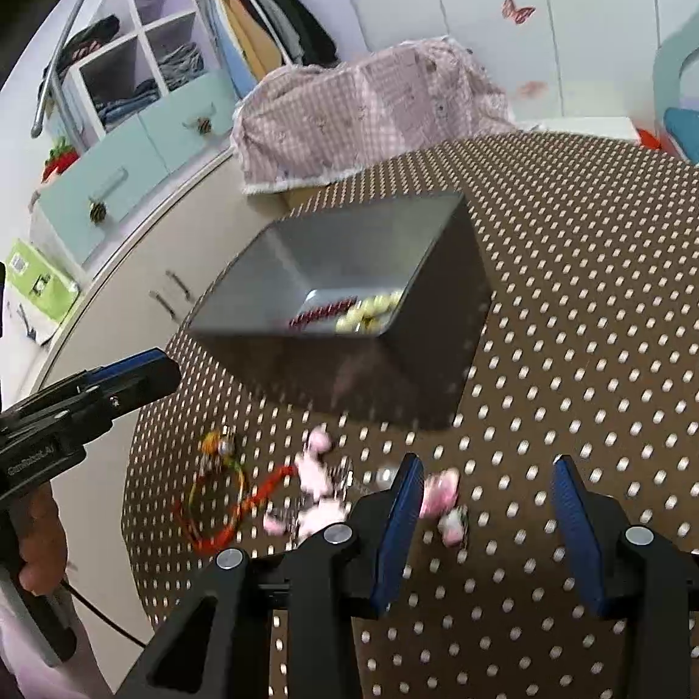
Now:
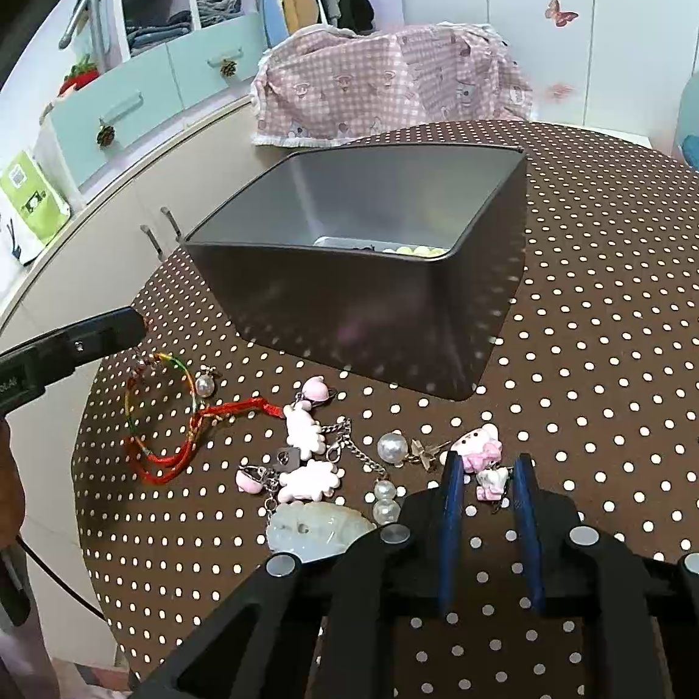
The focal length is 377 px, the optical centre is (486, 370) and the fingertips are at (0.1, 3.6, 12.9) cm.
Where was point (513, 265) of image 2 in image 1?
[482, 293]
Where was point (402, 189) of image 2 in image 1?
[365, 243]
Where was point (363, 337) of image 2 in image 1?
[355, 385]
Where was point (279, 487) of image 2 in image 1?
[299, 525]
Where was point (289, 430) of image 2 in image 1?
[301, 475]
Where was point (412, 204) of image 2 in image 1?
[376, 256]
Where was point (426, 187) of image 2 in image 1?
[385, 239]
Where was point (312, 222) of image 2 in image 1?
[298, 281]
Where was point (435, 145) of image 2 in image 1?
[384, 202]
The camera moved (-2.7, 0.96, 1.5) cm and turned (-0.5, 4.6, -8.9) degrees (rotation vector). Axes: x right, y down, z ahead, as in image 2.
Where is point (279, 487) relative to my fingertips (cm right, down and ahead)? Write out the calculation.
In image 1: (299, 525)
Lens distortion: too large to triangulate
Depth by eye ~ 12.7 cm
Right of the camera ~ -8.1 cm
Down from the camera ~ 4.6 cm
Offset = (right, down, depth) - fingertips = (-8.1, 4.6, 12.7) - (0.1, 3.6, 12.9) = (-8.2, 1.0, -0.2) cm
Would the fingertips close on that exact spot? no
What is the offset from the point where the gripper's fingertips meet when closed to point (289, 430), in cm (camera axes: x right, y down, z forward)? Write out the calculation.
In image 1: (301, 475)
Lens distortion: too large to triangulate
Depth by eye ~ 13.6 cm
Right of the camera ~ -7.9 cm
Down from the camera ~ 2.4 cm
Offset = (right, down, depth) - fingertips = (-7.9, 2.4, 13.6) - (0.1, 3.6, 12.9) = (-8.0, -1.2, 0.7) cm
Would the fingertips close on that exact spot? no
